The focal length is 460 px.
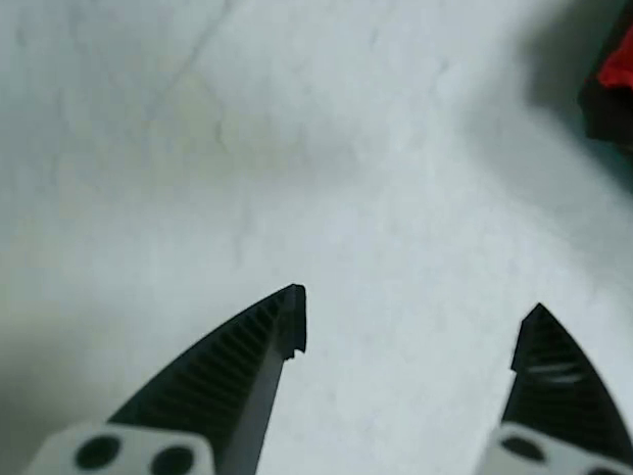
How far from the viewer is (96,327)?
18.3 cm

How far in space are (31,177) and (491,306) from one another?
0.194 meters

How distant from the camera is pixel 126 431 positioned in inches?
3.01

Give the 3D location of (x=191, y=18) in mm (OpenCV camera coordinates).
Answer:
(-49, -86, 184)

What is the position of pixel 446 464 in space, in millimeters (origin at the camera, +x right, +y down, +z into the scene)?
(57, 99, 201)

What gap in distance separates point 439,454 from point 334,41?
0.597ft

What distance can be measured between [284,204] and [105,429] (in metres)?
0.124

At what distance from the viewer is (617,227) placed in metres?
0.208

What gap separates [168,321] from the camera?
0.186 metres

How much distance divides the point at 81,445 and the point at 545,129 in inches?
8.13

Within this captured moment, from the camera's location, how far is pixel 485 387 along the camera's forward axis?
0.203m

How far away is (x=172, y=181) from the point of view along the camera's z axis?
0.185 m

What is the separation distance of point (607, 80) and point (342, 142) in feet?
0.321

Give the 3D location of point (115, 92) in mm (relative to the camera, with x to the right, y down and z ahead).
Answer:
(-77, -56, 181)

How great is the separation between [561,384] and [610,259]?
0.146 metres

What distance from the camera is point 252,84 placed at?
18.7 centimetres

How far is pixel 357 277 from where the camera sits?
7.67 inches

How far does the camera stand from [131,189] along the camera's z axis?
0.599 feet
